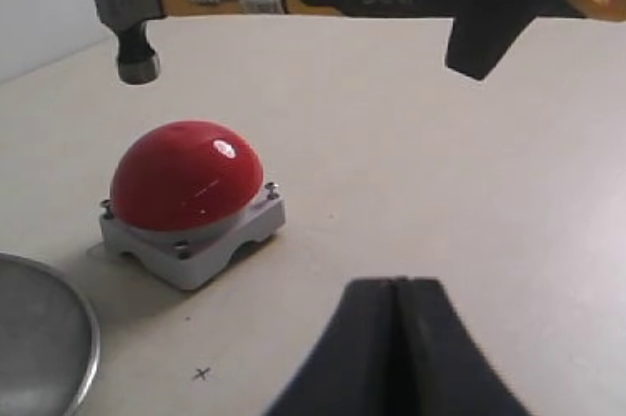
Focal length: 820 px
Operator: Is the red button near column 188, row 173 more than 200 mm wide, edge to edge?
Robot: No.
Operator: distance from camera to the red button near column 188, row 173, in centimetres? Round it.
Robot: Looks like 48 cm.
